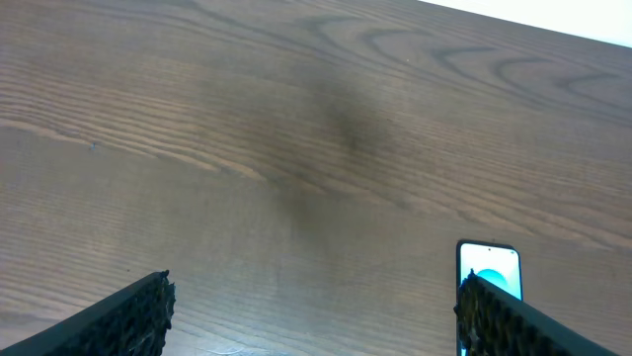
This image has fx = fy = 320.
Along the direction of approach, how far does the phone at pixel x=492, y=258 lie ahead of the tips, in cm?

22.8 centimetres

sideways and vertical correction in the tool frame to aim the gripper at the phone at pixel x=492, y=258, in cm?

20.7 centimetres to the right / 18.0 centimetres down

